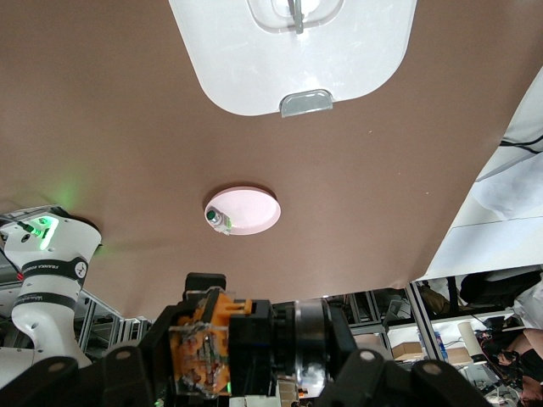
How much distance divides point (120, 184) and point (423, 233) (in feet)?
2.808

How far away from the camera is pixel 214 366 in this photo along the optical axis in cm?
12.8

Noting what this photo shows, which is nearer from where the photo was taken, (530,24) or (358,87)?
(358,87)

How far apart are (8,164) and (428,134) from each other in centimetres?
83.6

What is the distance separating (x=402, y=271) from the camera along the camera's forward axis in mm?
1221

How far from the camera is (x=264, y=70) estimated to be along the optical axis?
0.365m

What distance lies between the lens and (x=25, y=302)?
65.0 cm

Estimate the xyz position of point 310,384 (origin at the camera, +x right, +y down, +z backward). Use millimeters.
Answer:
(14, 70, -128)

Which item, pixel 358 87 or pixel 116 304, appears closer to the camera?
pixel 358 87

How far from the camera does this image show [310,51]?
0.352 metres

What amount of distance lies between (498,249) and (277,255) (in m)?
0.799

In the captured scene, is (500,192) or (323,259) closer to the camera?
(500,192)

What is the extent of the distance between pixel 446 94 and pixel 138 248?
0.832 m

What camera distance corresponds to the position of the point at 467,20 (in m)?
0.495

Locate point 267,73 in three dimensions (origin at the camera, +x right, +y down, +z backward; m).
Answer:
(-0.007, -0.150, -0.367)

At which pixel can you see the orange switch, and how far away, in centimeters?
[202,349], 12.7 centimeters

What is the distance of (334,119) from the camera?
62.2 cm

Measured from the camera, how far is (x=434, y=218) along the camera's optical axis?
0.942 metres
